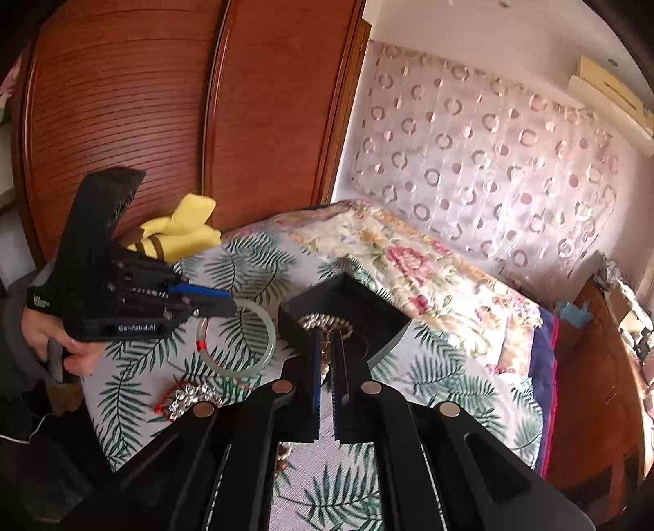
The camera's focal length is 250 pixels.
Where along the depth axis is the spot at pixel [449, 260], counting from the camera? Answer in a sentence. I'd say 125.0 centimetres.
Camera distance of the spot at pixel [256, 216]? Tell me briefly. Approximately 118.4 centimetres.
How far is the spot at pixel [117, 199] from where the picture was taken? Tell me briefly. 11.0 centimetres, roughly.
Estimate how far from the lens the spot at pixel [323, 70] is. Tell me briefly. Depth: 93.3 centimetres.
Measure the spot at pixel [323, 70] to the spot at pixel [449, 260], straight line. Tell me briefly. Looks like 119.2 centimetres.
What's the range from the camera to the spot at pixel [265, 160]? Answer in a sentence. That's 104.0 centimetres.
Find which of the spot at pixel [297, 115] and the spot at pixel [514, 118] lies farther from the camera. Tell me briefly. the spot at pixel [514, 118]
Compute the norm of the vector from the spot at pixel [256, 216] to the spot at pixel [117, 199]. Answer in a sentence. I'd say 112.1 centimetres.
